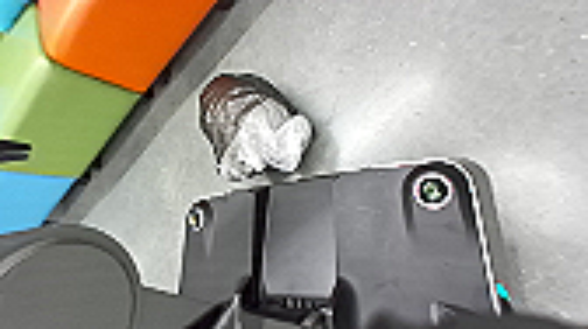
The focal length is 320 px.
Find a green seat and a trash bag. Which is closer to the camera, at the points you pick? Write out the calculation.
Green seat: at (64, 110), depth ≈ 122.8 cm
Trash bag: at (257, 131), depth ≈ 83.8 cm
Compare the depths: 83.8 < 122.8
Closer to the camera: trash bag
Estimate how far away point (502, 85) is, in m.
0.71
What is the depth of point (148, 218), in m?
1.36
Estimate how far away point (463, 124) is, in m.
0.74
